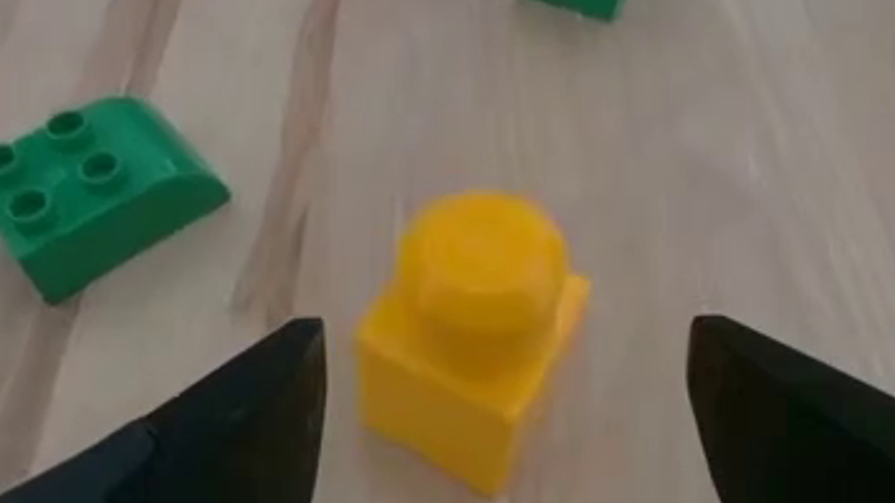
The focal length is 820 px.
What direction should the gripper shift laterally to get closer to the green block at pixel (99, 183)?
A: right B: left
B
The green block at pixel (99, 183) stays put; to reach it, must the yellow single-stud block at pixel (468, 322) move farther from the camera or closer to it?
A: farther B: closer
A
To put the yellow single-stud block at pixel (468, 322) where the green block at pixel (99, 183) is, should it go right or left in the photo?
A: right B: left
B
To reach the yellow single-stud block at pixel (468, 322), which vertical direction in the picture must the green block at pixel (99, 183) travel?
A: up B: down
B
